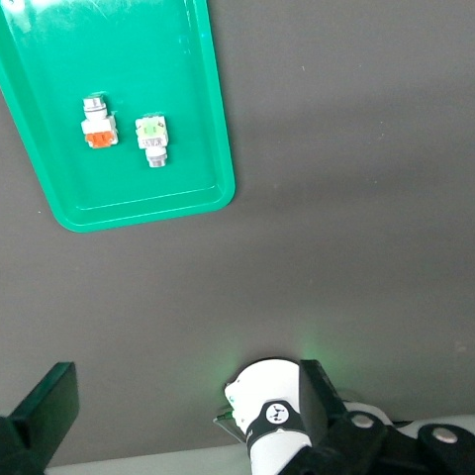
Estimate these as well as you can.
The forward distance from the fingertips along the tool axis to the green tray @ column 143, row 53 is 13.3 inches.
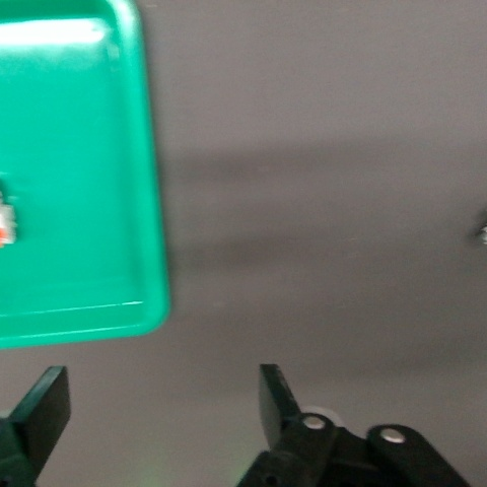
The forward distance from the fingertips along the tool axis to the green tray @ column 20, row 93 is 8.0 inches.
